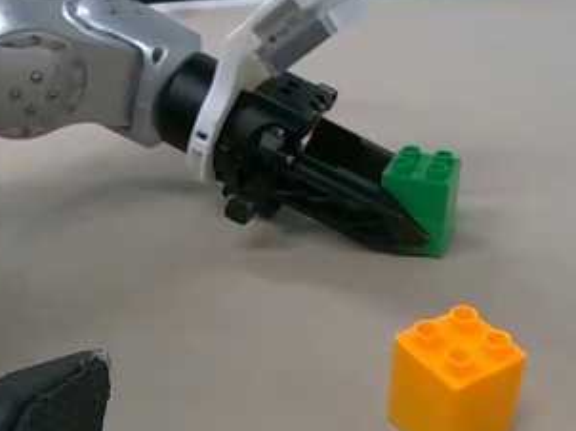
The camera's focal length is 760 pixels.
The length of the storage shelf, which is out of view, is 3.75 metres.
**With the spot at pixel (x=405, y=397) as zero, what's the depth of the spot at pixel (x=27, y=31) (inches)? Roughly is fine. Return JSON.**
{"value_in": 3}

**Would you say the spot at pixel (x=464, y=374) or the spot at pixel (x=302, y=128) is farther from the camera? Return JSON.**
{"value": "spot at pixel (x=302, y=128)"}

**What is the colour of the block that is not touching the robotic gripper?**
The block is orange.

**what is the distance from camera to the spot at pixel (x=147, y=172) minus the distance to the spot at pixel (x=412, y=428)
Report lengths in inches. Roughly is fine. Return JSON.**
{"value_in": 7}

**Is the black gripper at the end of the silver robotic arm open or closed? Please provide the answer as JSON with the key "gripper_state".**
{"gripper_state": "open"}

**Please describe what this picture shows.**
The picture shows a silver robotic arm with a black gripper positioned at a green toy block, with an orange toy block nearby on a plain, light-coloured surface.

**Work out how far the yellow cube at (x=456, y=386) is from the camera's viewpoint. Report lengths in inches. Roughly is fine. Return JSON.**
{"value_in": 9}

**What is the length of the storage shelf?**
The length of the storage shelf is 3.75 metres.

